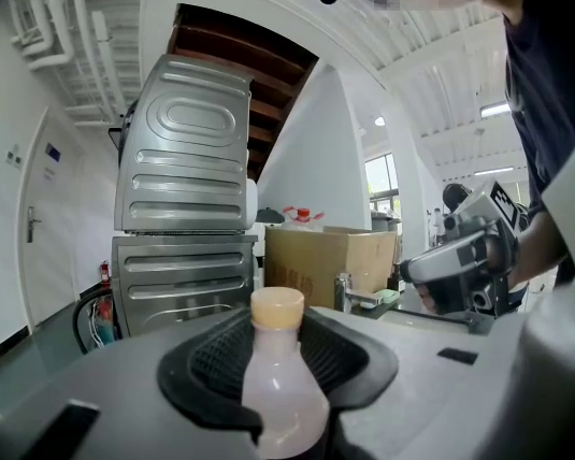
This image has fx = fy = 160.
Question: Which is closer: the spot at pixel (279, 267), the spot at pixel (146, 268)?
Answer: spot at pixel (146, 268)

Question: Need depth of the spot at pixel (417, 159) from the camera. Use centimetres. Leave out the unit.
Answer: 144.1

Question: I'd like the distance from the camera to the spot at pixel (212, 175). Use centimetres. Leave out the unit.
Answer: 55.4

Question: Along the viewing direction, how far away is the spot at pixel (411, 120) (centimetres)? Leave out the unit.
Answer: 201.6

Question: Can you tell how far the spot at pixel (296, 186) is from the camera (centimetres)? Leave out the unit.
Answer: 168.0

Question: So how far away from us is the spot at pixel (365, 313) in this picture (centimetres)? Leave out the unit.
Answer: 53.5

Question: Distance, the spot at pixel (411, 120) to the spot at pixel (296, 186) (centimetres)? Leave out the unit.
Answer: 238.2

